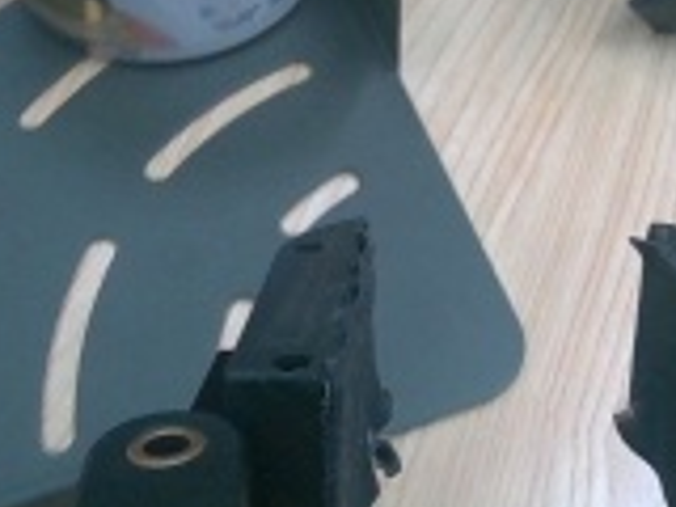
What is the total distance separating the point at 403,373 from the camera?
0.220 m

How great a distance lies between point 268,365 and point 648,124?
20.6 cm

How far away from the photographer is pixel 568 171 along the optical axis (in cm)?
24.9

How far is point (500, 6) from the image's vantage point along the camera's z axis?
28.0 centimetres

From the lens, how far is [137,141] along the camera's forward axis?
0.846 feet

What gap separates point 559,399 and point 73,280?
12.4 cm

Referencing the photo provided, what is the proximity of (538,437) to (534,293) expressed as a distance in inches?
1.50

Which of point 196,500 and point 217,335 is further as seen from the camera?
point 217,335

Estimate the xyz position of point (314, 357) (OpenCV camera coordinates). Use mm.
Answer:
(-2, 9, 80)

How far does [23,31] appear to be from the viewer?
278 millimetres

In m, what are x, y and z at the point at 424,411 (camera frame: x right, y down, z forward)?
(0.021, 0.037, 0.215)

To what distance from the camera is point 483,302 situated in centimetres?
22.8

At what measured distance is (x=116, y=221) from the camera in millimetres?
245

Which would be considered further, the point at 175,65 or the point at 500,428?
the point at 175,65

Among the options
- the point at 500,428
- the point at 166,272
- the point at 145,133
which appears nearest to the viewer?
the point at 500,428

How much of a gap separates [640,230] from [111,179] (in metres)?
0.142

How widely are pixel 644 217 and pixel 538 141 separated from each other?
0.036 metres

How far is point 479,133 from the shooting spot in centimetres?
25.6

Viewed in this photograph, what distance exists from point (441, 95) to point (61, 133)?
106 millimetres

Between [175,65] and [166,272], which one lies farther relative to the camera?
[175,65]

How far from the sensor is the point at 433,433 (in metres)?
0.213

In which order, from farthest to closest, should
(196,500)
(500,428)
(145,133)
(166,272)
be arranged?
1. (145,133)
2. (166,272)
3. (500,428)
4. (196,500)

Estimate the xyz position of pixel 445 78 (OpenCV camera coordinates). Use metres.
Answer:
(0.032, -0.051, 0.267)
